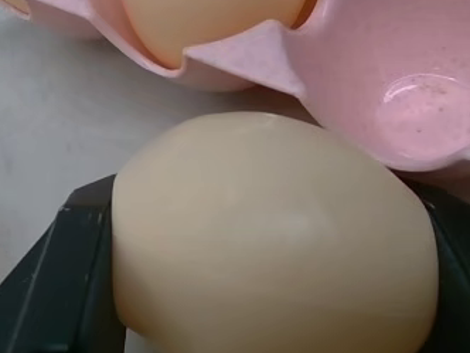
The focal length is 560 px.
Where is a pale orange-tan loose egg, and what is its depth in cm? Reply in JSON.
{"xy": [276, 253], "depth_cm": 6.4}
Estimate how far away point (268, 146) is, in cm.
7.2
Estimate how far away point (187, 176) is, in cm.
7.0
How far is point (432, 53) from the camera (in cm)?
10.0
